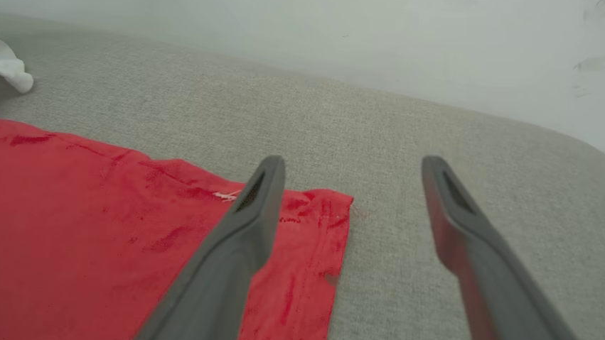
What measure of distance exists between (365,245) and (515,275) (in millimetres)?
154

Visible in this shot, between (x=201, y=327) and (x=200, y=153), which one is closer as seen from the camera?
(x=201, y=327)

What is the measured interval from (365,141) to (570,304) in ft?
0.596

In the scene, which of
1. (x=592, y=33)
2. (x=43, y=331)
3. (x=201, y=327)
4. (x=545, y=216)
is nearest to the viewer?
(x=201, y=327)

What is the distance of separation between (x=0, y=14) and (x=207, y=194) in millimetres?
432

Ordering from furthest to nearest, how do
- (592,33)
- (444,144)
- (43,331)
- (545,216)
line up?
(592,33) → (444,144) → (545,216) → (43,331)

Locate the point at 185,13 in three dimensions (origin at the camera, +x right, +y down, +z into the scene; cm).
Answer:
(-18.9, -25.5, 56.8)

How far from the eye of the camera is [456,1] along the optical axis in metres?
0.444

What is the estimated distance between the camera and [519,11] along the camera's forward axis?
0.428m

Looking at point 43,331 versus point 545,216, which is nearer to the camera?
point 43,331

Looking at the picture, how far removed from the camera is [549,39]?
0.439 metres

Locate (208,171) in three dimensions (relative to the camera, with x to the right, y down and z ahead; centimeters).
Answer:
(-6.4, 0.0, 24.9)

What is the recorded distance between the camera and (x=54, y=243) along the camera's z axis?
0.203 meters

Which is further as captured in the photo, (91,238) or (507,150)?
(507,150)

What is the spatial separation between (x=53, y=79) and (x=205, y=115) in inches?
5.61

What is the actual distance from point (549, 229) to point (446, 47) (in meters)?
0.341

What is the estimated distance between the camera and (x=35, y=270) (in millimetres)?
192

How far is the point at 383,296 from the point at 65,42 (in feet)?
1.336

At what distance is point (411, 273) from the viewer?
0.673 feet

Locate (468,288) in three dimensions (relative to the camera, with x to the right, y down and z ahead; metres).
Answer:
(0.035, 0.025, 0.072)

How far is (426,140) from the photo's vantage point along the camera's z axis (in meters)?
0.303

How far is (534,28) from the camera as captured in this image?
0.435 metres

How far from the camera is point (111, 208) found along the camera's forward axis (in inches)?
8.70
